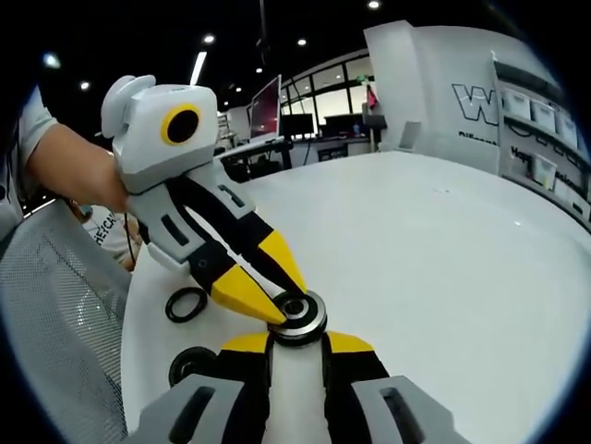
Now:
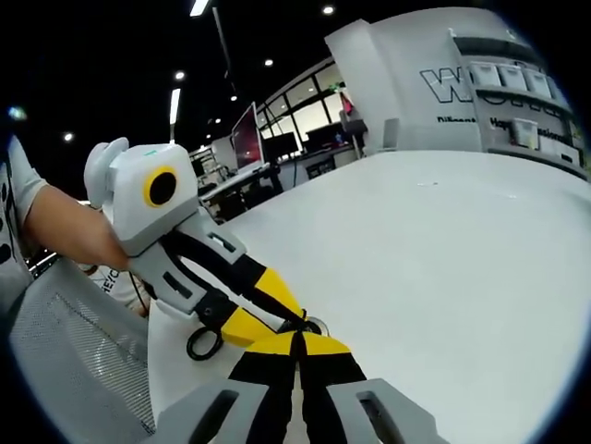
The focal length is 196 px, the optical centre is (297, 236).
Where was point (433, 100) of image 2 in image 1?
[459, 114]
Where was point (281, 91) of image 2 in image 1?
[309, 71]
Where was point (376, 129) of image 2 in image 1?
[395, 128]
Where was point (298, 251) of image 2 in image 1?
[303, 225]
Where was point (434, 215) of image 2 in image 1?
[446, 220]
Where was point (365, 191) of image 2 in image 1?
[378, 181]
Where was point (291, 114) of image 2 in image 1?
[313, 96]
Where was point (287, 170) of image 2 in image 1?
[300, 149]
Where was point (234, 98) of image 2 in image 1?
[259, 70]
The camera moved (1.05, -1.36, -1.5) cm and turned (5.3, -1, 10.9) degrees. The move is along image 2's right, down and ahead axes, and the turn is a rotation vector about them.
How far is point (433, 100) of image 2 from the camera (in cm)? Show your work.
Same point in image 1: (459, 114)
Lens distortion: too large to triangulate
Depth ≈ 139.3 cm
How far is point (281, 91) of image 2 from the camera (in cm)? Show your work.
Same point in image 1: (309, 71)
Lens distortion: too large to triangulate
Depth ≈ 337.3 cm
